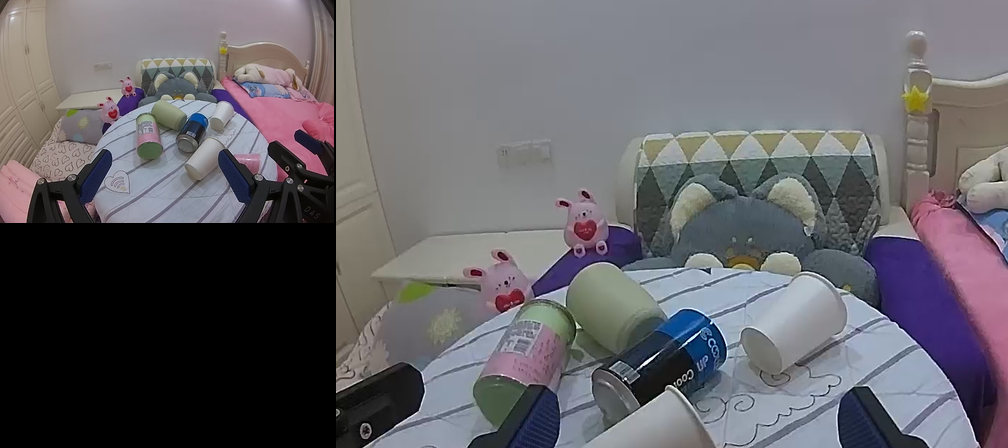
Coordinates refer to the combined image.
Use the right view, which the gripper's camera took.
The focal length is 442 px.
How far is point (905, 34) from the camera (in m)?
0.975
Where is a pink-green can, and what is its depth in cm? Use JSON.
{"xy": [526, 361], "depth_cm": 34.0}
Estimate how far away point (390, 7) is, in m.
1.207
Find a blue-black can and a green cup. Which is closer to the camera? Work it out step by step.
Blue-black can: at (666, 361), depth ≈ 33.7 cm
Green cup: at (612, 307), depth ≈ 41.2 cm
Comparison: 33.7 < 41.2
Answer: blue-black can
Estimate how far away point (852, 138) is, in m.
1.093
